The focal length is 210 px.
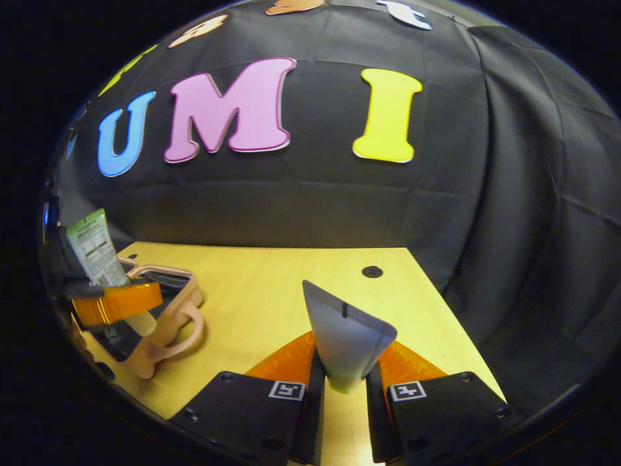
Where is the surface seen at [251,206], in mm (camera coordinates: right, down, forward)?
(-165, -82, 562)

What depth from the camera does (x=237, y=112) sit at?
1.353 ft

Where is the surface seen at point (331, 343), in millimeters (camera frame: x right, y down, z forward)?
(7, 55, 79)

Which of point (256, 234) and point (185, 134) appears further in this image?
point (256, 234)

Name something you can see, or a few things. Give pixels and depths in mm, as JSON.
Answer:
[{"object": "wooden table", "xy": [265, 291], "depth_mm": 450}, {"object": "white tube", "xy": [346, 343], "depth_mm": 75}]

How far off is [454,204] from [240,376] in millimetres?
695

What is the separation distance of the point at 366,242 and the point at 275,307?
36.3 centimetres

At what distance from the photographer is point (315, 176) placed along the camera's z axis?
0.51 metres

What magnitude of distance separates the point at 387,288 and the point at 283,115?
20.79 inches

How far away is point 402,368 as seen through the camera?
0.07 m

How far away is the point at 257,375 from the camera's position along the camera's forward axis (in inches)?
2.91

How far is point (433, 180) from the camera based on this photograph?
50.2cm

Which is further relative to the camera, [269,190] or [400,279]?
[269,190]

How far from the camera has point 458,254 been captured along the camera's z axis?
62.8 cm

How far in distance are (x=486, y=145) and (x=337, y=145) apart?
1.601 feet

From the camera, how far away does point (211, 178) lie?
0.51 metres

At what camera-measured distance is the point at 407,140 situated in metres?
0.45
